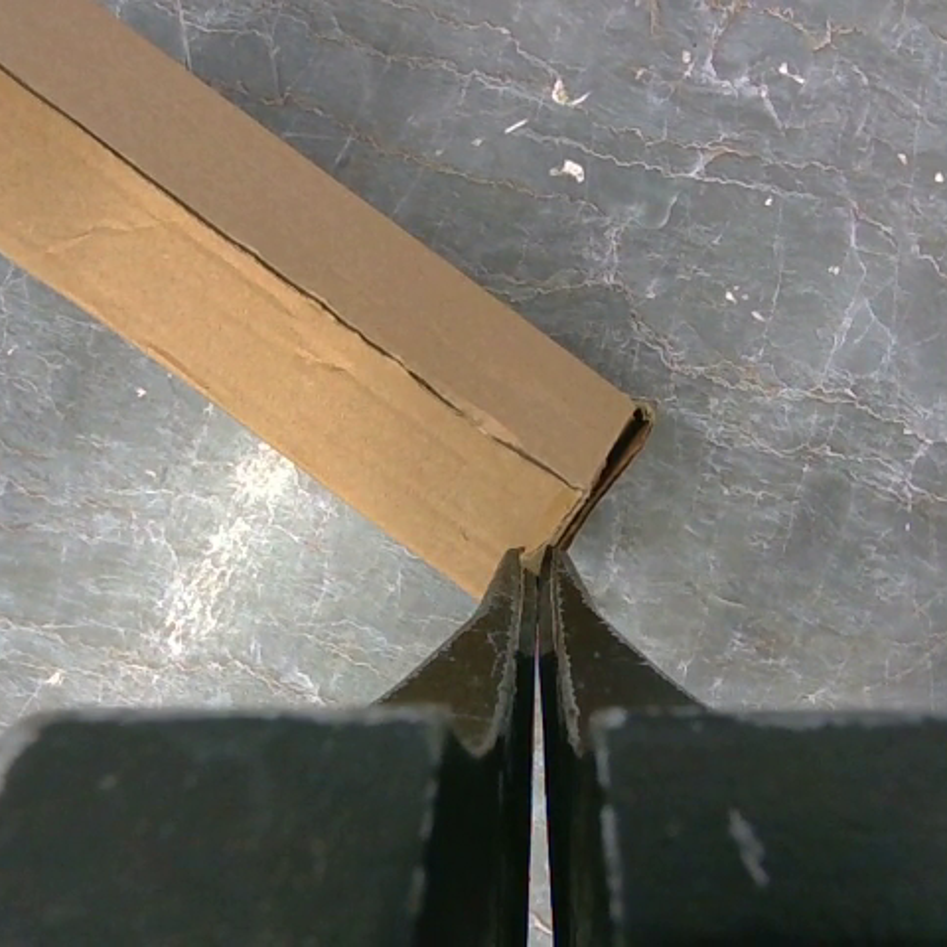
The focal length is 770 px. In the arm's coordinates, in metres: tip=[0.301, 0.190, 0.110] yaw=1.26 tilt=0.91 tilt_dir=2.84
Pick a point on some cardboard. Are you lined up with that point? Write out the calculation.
Cardboard: pixel (73, 146)
Spot straight below the gripper: (538, 541)
Offset right in the picture ~ -0.099 m
Offset up in the picture ~ 0.090 m
Picture right, in the arm's axes = (cos(yaw), sin(yaw)) = (cos(1.26), sin(1.26)) = (0.306, 0.952)
Picture up, in the arm's axes = (-sin(yaw), cos(yaw)) = (-0.952, 0.306)
Move = offset right * picture right + offset up * picture up = -0.099 * (0.306, 0.952) + 0.090 * (-0.952, 0.306) = (-0.116, -0.067) m
New position = tip + move = (0.301, 0.190) + (-0.116, -0.067) = (0.185, 0.123) m
Length of the move = sqrt((-0.116)**2 + (-0.067)**2) = 0.134 m
Lined up (within 0.02 m)? 0.134 >= 0.02, so no
